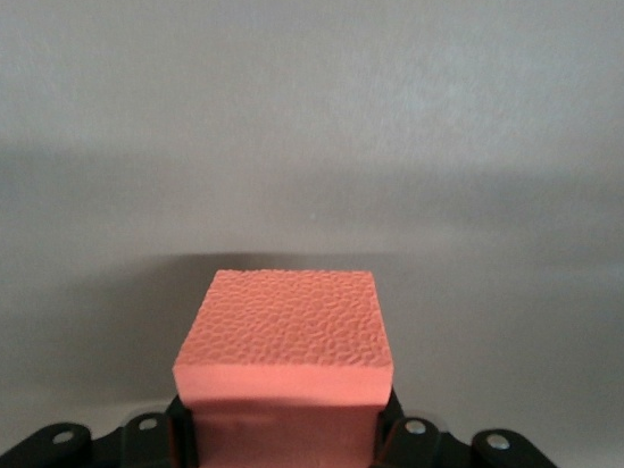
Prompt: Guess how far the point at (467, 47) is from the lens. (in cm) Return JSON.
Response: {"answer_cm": 21.6}

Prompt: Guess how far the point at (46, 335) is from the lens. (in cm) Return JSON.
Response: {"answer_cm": 20.9}

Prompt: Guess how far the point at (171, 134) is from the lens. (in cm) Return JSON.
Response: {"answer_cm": 20.0}

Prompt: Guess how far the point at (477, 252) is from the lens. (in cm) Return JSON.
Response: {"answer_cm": 24.2}

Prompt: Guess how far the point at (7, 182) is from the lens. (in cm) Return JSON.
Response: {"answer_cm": 19.2}

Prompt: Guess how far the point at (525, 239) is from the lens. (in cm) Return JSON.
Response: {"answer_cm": 24.6}

